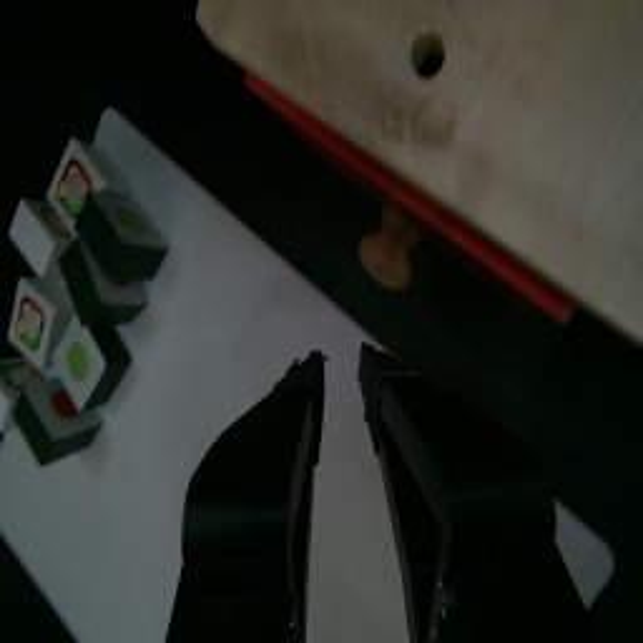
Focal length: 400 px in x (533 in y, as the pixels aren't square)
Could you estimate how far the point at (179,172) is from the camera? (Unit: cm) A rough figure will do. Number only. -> 27
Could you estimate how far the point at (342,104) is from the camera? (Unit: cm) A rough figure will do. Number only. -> 12
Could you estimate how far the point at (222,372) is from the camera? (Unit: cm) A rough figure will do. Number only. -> 26
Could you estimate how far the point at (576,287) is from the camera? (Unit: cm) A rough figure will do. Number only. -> 10
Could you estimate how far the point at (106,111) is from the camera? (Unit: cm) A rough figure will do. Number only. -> 29
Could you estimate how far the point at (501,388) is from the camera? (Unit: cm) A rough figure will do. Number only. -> 21
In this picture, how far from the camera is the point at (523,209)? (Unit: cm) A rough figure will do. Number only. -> 10
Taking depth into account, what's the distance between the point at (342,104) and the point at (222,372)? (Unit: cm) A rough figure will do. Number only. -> 17
